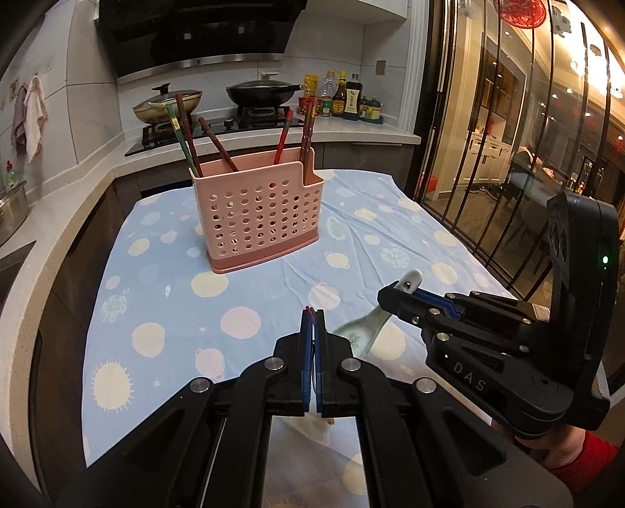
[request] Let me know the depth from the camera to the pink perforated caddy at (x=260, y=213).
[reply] Around 30.8 cm.
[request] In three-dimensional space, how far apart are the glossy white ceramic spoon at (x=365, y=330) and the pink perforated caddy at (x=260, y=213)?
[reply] Around 20.8 cm.
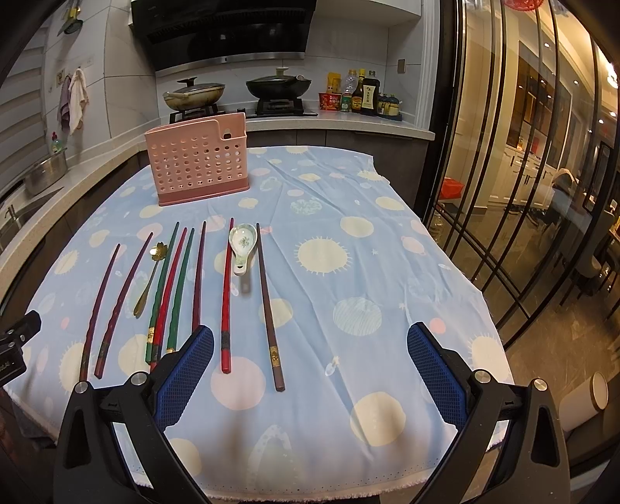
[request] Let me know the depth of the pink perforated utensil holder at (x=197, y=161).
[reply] Around 36.4 cm.
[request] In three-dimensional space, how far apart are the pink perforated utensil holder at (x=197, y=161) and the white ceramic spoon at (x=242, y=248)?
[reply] Around 20.6 cm.
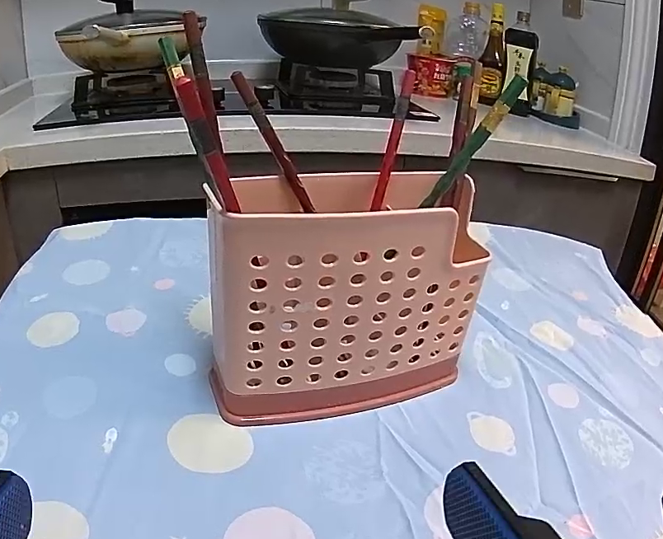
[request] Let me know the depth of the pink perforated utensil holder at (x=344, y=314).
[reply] Around 29.9 cm.
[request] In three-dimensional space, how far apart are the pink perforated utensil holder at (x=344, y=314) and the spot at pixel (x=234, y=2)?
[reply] Around 116.7 cm.
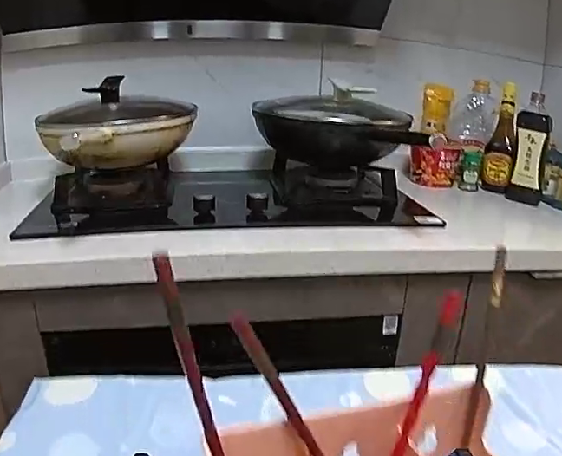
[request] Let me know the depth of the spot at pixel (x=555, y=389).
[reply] Around 55.0 cm.
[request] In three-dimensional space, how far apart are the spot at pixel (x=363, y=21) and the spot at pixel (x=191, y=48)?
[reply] Around 41.1 cm.
